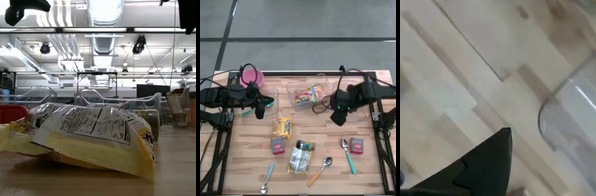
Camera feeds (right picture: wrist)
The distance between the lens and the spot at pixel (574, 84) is 0.32 m.
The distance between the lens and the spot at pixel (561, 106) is 0.33 m.
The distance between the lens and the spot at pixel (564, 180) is 0.34 m.
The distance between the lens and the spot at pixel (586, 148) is 0.33 m.
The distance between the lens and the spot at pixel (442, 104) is 0.34 m.
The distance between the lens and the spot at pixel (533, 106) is 0.33 m.
